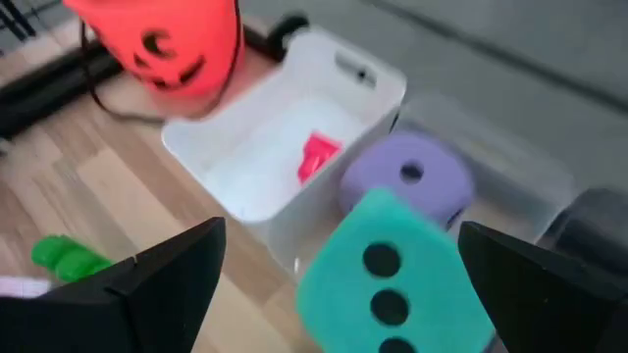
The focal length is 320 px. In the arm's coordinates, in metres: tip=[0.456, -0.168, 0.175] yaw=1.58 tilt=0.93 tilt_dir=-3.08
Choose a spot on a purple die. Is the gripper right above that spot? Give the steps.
Purple die: pixel (407, 181)
Going straight down, the gripper lands at: (345, 272)
Error right in the picture ≈ 0.051 m
Error up in the picture ≈ 0.082 m
Picture right, in the arm's axes = (cos(yaw), sin(yaw)) = (cos(1.58), sin(1.58)) = (-0.009, 1.000)
Picture up, in the arm's axes = (-sin(yaw), cos(yaw)) = (-1.000, -0.009)
Move = error right × picture right + error up × picture up = 0.051 × (-0.009, 1.000) + 0.082 × (-1.000, -0.009) = (-0.082, 0.050) m
Target = tip + move = (0.456, -0.168) + (-0.082, 0.050) = (0.374, -0.118) m
Distance to move = √((-0.082)² + 0.050²) = 0.096 m
Lined up (within 0.02 m)? 0.096 ≥ 0.02, so no
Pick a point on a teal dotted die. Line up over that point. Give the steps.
Teal dotted die: pixel (393, 270)
Going straight down, the gripper lands at: (345, 272)
Error right in the picture ≈ 0.023 m
Error up in the picture ≈ 0.000 m
Picture right, in the arm's axes = (cos(yaw), sin(yaw)) = (cos(1.58), sin(1.58)) = (-0.009, 1.000)
Picture up, in the arm's axes = (-sin(yaw), cos(yaw)) = (-1.000, -0.009)
Move = error right × picture right + error up × picture up = 0.023 × (-0.009, 1.000) + 0.000 × (-1.000, -0.009) = (0.000, 0.023) m
Target = tip + move = (0.456, -0.168) + (0.000, 0.023) = (0.456, -0.145) m
Distance to move = √(0.000² + 0.023²) = 0.023 m
Lined up to begin with (within 0.02 m)? 0.023 ≥ 0.02, so no
